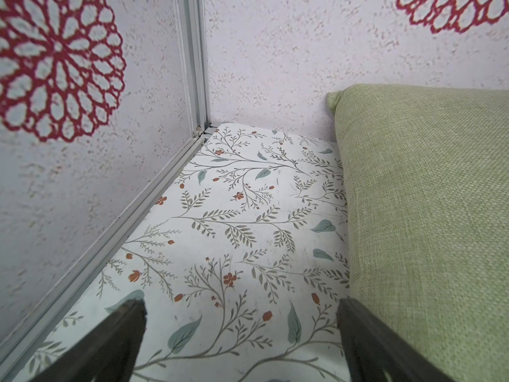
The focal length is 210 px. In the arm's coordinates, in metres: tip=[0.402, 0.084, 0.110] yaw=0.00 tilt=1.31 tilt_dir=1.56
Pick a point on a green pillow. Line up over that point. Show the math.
Green pillow: at (455, 158)
Going straight down, the gripper lands at: (244, 366)
Error right in the picture ≈ 0.161 m
Error up in the picture ≈ 0.099 m
Picture right, in the arm's axes = (cos(yaw), sin(yaw)) = (cos(0.00), sin(0.00)) = (1.000, 0.000)
Picture up, in the arm's axes = (-sin(yaw), cos(yaw)) = (0.000, 1.000)
Move = error right × picture right + error up × picture up = 0.161 × (1.000, 0.000) + 0.099 × (0.000, 1.000) = (0.161, 0.099) m
Target = tip + move = (0.402, 0.084) + (0.161, 0.099) = (0.563, 0.183) m
Distance to move = √(0.161² + 0.099²) = 0.189 m
Lined up before the move (within 0.02 m)? 0.189 ≥ 0.02, so no
